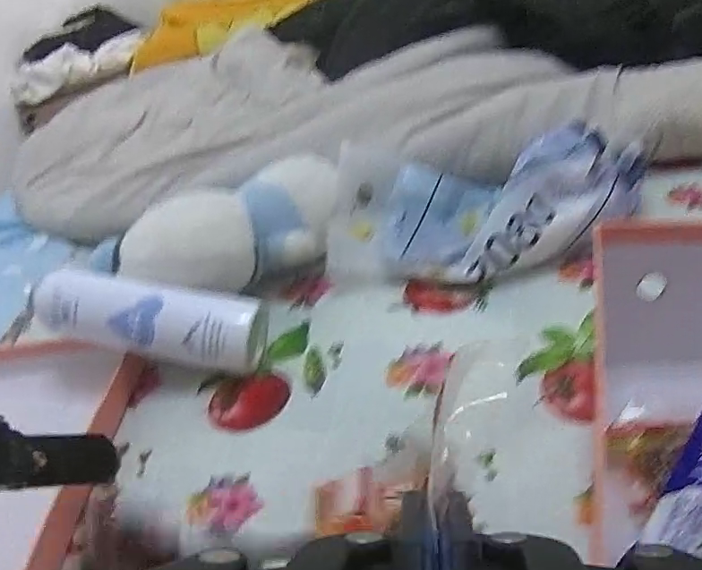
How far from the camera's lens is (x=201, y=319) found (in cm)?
51.0

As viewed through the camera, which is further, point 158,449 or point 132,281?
point 132,281

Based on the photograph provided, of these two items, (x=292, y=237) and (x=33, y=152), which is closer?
(x=292, y=237)

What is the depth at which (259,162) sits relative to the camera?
717 mm

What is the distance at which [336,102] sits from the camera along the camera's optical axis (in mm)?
785

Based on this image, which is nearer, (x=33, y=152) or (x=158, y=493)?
(x=158, y=493)

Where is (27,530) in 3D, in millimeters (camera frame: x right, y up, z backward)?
(-251, -177, -438)

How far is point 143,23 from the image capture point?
2072 millimetres

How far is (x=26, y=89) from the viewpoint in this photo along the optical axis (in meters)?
1.81

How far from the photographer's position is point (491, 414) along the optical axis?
0.44 meters

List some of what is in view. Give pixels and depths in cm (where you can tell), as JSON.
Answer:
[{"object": "floral bedsheet", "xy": [327, 412], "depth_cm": 48.0}, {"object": "clear snack wrapper", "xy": [461, 412]}]

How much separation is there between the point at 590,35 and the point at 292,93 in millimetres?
428

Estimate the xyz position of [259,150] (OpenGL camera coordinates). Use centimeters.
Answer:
(-10.3, 15.0, -72.8)

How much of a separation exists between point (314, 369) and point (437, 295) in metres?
0.12

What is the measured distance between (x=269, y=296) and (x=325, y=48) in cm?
64.5

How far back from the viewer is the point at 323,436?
0.46 meters

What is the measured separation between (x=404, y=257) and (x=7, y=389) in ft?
1.36

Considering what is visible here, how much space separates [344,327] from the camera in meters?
0.56
